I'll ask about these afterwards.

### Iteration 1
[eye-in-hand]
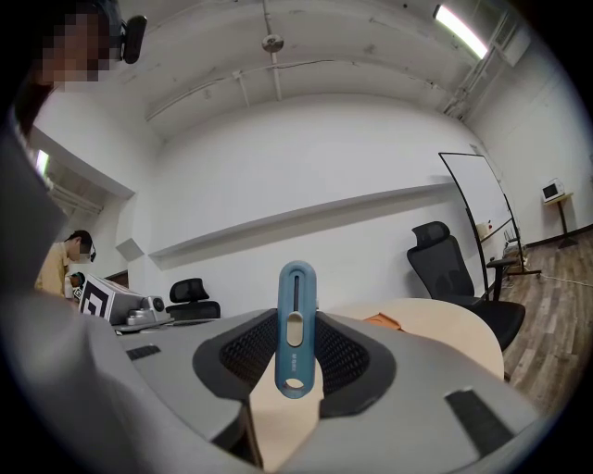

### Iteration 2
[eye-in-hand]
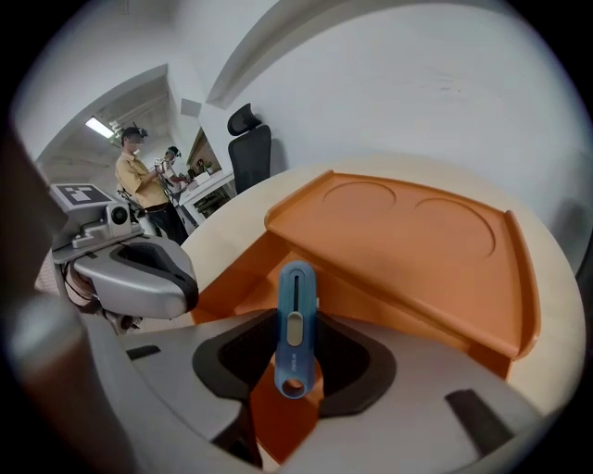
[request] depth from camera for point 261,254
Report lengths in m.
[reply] 0.173
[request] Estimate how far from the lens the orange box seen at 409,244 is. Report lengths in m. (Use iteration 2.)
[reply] 0.092
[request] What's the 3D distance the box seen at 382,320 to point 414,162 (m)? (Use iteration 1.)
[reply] 1.459
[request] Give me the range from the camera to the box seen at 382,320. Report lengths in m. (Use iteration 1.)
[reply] 0.419
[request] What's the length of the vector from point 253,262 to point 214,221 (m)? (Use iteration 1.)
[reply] 0.414
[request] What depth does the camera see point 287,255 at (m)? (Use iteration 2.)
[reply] 0.204
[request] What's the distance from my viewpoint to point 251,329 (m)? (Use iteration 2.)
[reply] 0.070
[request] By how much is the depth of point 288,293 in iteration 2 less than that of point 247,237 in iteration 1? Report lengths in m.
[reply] 0.931
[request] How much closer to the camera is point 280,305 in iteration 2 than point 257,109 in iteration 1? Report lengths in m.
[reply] 1.113
